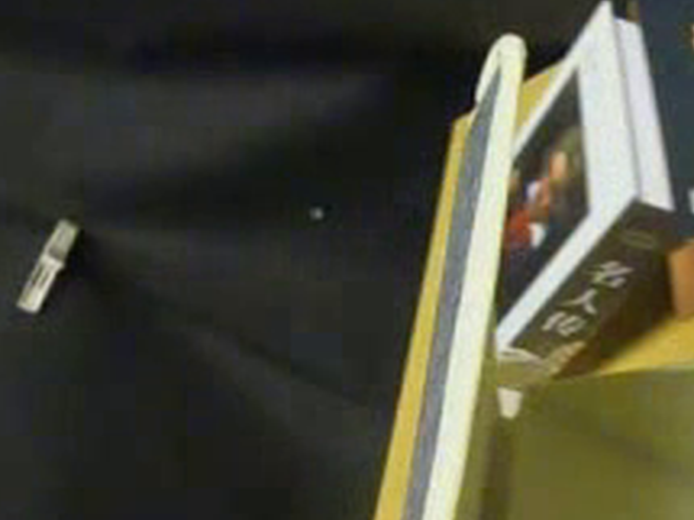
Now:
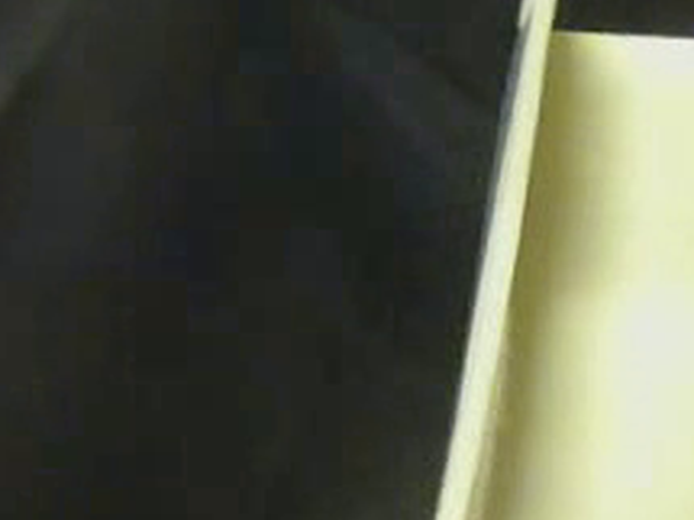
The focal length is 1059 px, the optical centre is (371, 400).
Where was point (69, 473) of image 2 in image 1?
out of view
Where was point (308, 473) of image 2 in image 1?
out of view
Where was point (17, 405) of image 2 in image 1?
out of view
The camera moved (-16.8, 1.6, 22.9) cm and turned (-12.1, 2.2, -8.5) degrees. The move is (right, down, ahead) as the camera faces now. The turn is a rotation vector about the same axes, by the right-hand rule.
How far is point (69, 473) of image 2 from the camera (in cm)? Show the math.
Match in image 1: out of view, so can't triangulate
Depth by eye ≈ 70.9 cm
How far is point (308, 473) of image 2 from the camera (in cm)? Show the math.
Match in image 1: out of view, so can't triangulate
Depth by eye ≈ 80.9 cm
